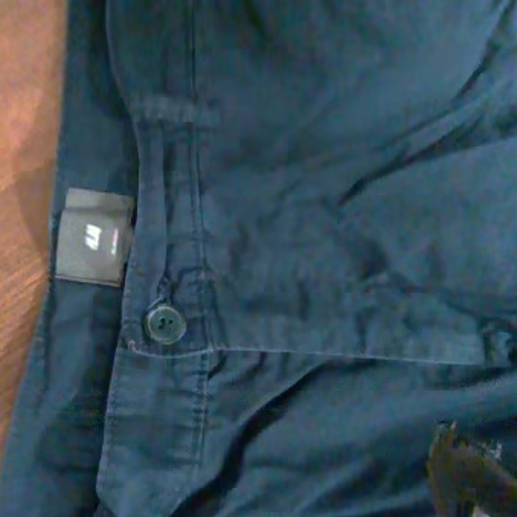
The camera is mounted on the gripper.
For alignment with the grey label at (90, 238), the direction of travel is left.
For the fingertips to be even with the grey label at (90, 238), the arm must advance 13 cm.
